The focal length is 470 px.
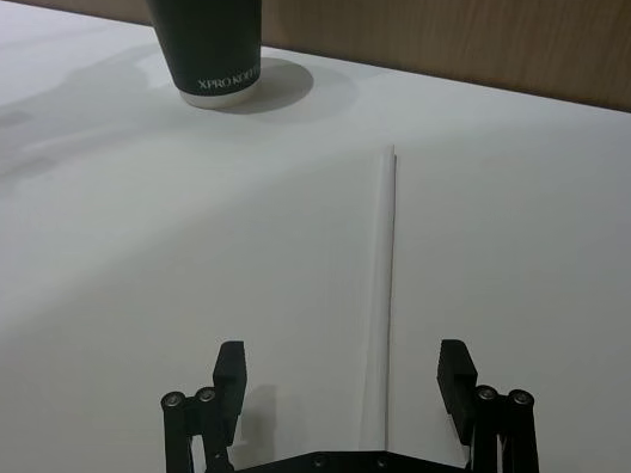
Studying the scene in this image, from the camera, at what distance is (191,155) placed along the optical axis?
311 millimetres

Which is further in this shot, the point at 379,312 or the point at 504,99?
the point at 504,99

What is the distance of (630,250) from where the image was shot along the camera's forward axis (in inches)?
9.80

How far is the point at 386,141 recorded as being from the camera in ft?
1.05

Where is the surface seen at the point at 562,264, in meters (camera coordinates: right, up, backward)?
(0.128, -0.015, -0.242)

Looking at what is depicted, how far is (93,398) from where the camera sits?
18.9 centimetres

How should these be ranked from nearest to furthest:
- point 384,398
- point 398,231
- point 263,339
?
1. point 384,398
2. point 263,339
3. point 398,231

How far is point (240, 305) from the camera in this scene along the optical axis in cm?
22.4

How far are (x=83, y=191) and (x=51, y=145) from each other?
6.4cm

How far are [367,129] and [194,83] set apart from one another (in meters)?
0.13

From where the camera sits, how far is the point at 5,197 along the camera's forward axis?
28.2 cm

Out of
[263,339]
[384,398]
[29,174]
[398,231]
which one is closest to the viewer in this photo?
[384,398]

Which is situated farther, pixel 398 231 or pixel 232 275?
pixel 398 231

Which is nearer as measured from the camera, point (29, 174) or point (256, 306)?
point (256, 306)

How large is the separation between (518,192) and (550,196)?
1.9 cm

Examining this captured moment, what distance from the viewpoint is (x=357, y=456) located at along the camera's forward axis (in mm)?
113

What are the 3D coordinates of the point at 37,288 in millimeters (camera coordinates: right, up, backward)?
(-139, -26, -232)

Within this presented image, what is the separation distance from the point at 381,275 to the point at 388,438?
83 mm

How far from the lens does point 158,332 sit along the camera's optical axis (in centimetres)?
21.3

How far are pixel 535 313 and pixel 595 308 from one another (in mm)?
30

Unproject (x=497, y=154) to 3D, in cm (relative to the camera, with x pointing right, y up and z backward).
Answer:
(11.9, 5.4, -30.9)

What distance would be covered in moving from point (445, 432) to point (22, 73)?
0.43 metres

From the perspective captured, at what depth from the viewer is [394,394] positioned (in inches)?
7.49
